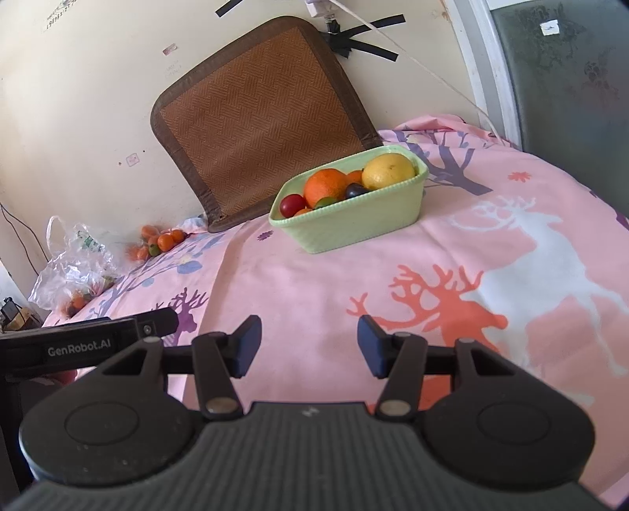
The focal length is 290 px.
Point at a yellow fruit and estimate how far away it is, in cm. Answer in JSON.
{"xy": [387, 169], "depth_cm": 28.6}
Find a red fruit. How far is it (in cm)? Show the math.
Pixel: (293, 203)
Opposite edges: (280, 212), (302, 197)
Apparent size = sqrt((302 - 280)^2 + (212 - 197)^2) = 27 px
True size ≈ 3.0 cm
Depth = focal length * true size / apparent size = 290 * 3.0 / 27 = 32.2 cm
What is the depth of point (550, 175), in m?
0.251
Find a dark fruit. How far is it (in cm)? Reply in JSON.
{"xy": [361, 190], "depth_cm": 28.6}
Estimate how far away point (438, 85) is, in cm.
48.8
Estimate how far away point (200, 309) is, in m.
0.312
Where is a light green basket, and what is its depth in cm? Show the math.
Pixel: (385, 210)
Opposite edges: (272, 225), (427, 175)
Apparent size = sqrt((427 - 272)^2 + (225 - 175)^2) = 163 px
True size ≈ 15.8 cm
Depth = focal length * true size / apparent size = 290 * 15.8 / 163 = 28.1 cm
